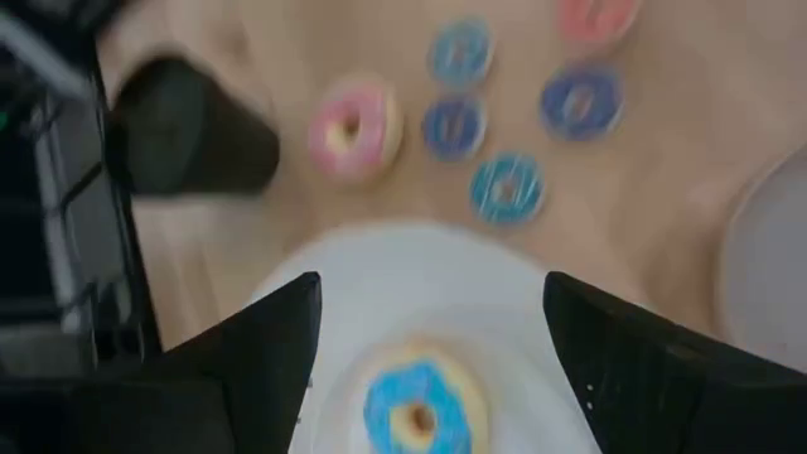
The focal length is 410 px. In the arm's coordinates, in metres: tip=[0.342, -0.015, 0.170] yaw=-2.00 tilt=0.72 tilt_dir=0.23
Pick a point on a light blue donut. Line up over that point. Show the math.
Light blue donut: pixel (410, 385)
Spot straight below the gripper: (547, 302)
Offset right in the picture ≈ -0.080 m
Offset up in the picture ≈ -0.052 m
Picture right, in the arm's axes = (cos(yaw), sin(yaw)) = (cos(-2.00), sin(-2.00)) = (-0.416, -0.909)
Picture up, in the arm's axes = (-sin(yaw), cos(yaw)) = (0.909, -0.416)
Move = offset right · picture right + offset up · picture up = -0.080 · (-0.416, -0.909) + (-0.052) · (0.909, -0.416) = (-0.014, 0.094) m
Target = tip + move = (0.342, -0.015) + (-0.014, 0.094) = (0.328, 0.079) m
Length of the move = √((-0.014)² + 0.094²) = 0.095 m
Lined up before the move (within 0.02 m)? 0.095 ≥ 0.02, so no
